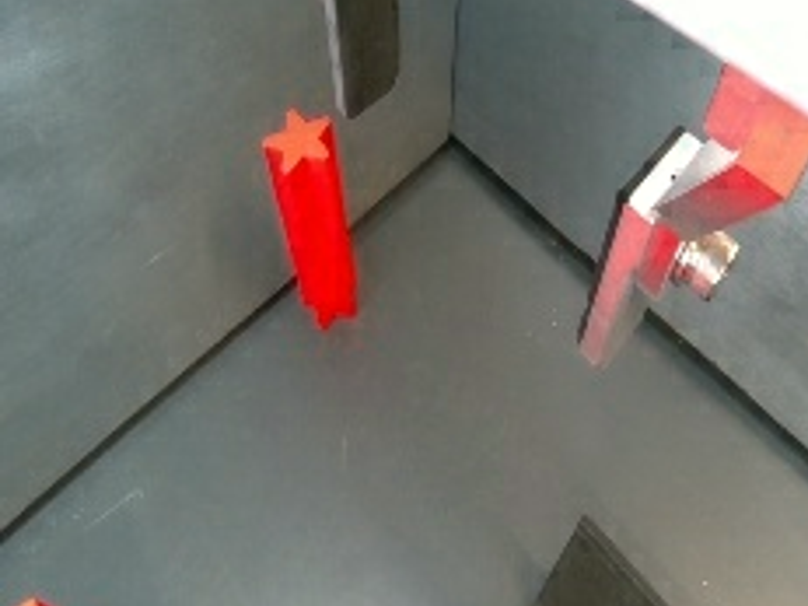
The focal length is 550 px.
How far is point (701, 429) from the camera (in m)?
0.31
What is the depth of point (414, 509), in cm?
29.1
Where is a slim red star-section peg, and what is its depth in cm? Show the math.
Position in the image: (302, 159)
Edges: (286, 224), (345, 214)
Span in the image = √((345 − 286)² + (224 − 214)²) = 60 px
Real span ≈ 3.1 cm
Depth = focal length × real span / span in the image = 550 × 3.1 / 60 = 28.4 cm
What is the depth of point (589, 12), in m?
0.35
